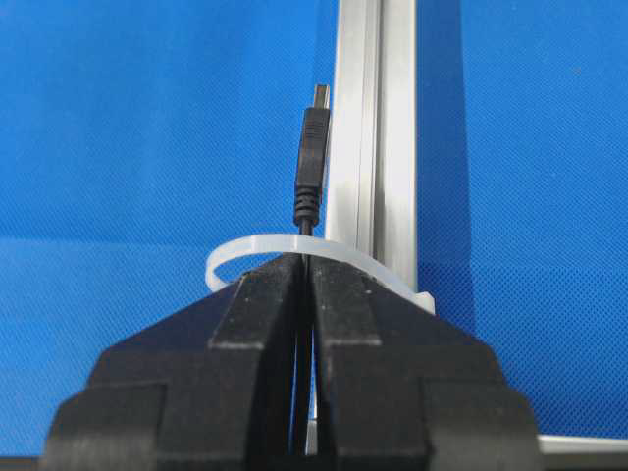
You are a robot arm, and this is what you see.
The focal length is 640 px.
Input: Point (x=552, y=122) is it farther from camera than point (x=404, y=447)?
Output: yes
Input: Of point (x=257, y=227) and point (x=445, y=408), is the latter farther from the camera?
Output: no
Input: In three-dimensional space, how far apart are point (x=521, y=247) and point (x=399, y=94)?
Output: 7.0 cm
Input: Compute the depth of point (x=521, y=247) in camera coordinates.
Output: 23.0 cm
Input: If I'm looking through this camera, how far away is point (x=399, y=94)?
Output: 22.9 cm
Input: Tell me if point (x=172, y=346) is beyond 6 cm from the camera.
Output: yes
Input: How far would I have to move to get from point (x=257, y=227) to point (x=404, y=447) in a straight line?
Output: 17.7 cm
